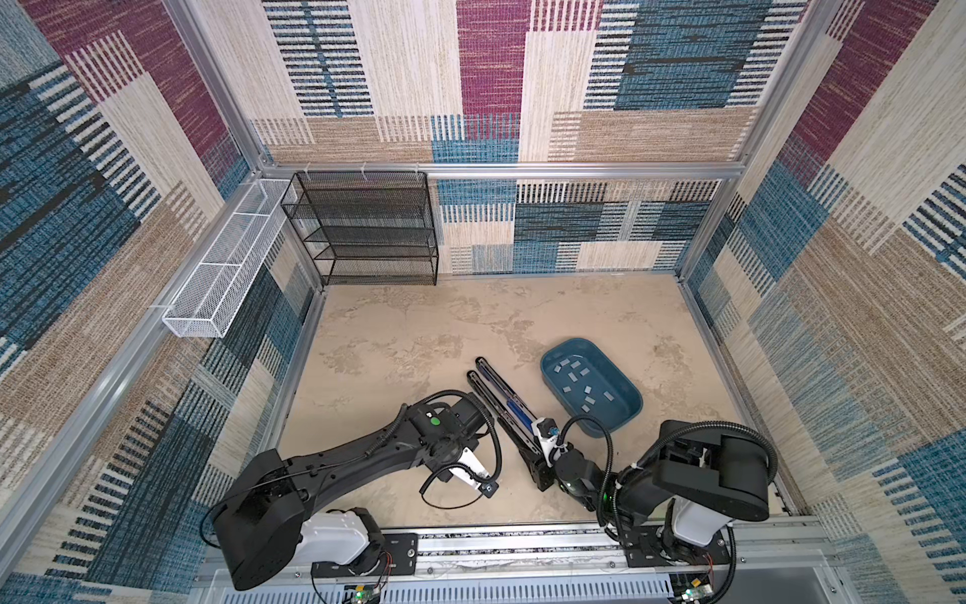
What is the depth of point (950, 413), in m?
0.549
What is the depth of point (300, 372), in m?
1.033
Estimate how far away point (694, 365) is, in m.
1.025
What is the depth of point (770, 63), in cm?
80.7
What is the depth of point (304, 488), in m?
0.436
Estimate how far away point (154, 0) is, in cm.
67.1
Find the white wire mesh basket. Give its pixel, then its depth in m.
(201, 307), 0.712 m
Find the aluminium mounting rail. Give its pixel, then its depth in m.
(492, 563), 0.743 m
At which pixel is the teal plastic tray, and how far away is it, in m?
(586, 380), 0.993 m
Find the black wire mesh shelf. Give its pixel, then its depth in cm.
(359, 228), 112.3 cm
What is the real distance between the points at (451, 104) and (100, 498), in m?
0.930
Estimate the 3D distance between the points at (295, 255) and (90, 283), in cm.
60.5
